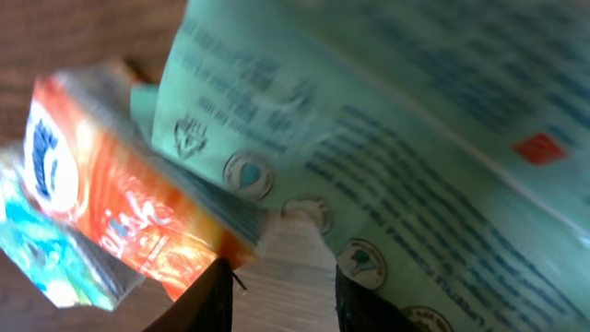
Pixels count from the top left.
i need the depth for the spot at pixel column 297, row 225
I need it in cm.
Approximately 10.7 cm.

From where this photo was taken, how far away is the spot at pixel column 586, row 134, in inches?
I'd say 2.5 in.

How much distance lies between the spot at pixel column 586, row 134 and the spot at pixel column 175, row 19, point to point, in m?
I get 0.108 m.

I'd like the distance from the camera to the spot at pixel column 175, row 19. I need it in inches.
Somewhere near 3.5 in.

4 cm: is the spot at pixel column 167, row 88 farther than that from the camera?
Yes.

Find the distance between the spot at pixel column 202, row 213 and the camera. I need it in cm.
8.2 cm or so.

